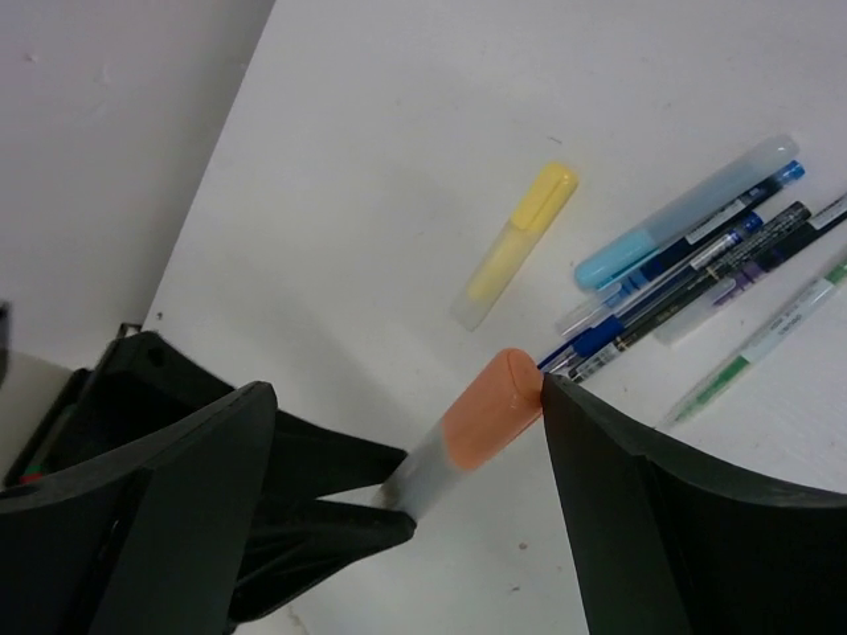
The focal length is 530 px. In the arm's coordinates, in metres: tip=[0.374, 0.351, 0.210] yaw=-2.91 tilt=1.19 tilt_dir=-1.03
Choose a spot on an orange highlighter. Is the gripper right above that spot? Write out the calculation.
Orange highlighter: pixel (498, 406)
Going straight down, the gripper lands at: (467, 393)
Error right in the image ~ 0.013 m
Error up in the image ~ -0.004 m
Image right, in the arm's axes = (cos(yaw), sin(yaw)) = (cos(-2.91), sin(-2.91)) = (-0.973, -0.230)
Image up, in the arm's axes = (-sin(yaw), cos(yaw)) = (0.230, -0.973)
Move = error right * image right + error up * image up = 0.013 * (-0.973, -0.230) + (-0.004) * (0.230, -0.973) = (-0.014, 0.001) m
New position = tip + move = (0.374, 0.351) + (-0.014, 0.001) = (0.360, 0.352) m
Distance to move = sqrt((-0.014)**2 + 0.001**2) = 0.014 m
Lined up (within 0.02 m)? 0.014 < 0.02, so yes
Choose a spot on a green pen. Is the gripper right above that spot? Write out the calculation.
Green pen: pixel (822, 287)
Going straight down, the gripper lands at: (467, 393)
Error right in the image ~ 0.100 m
Error up in the image ~ 0.048 m
Image right, in the arm's axes = (cos(yaw), sin(yaw)) = (cos(-2.91), sin(-2.91)) = (-0.973, -0.230)
Image up, in the arm's axes = (-sin(yaw), cos(yaw)) = (0.230, -0.973)
Move = error right * image right + error up * image up = 0.100 * (-0.973, -0.230) + 0.048 * (0.230, -0.973) = (-0.086, -0.070) m
New position = tip + move = (0.374, 0.351) + (-0.086, -0.070) = (0.288, 0.281) m
Distance to move = sqrt((-0.086)**2 + (-0.070)**2) = 0.111 m
Lined up (within 0.02 m)? 0.111 >= 0.02, so no
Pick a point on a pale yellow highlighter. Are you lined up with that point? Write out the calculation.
Pale yellow highlighter: pixel (553, 185)
Going straight down, the gripper lands at: (467, 393)
Error right in the image ~ -0.019 m, ignoring height (the point only appears right of the landing spot because of the viewpoint)
Error up in the image ~ 0.130 m
Image right, in the arm's axes = (cos(yaw), sin(yaw)) = (cos(-2.91), sin(-2.91)) = (-0.973, -0.230)
Image up, in the arm's axes = (-sin(yaw), cos(yaw)) = (0.230, -0.973)
Move = error right * image right + error up * image up = -0.019 * (-0.973, -0.230) + 0.130 * (0.230, -0.973) = (0.048, -0.122) m
New position = tip + move = (0.374, 0.351) + (0.048, -0.122) = (0.422, 0.229) m
Distance to move = sqrt(0.048**2 + (-0.122)**2) = 0.131 m
Lined up (within 0.02 m)? 0.131 >= 0.02, so no
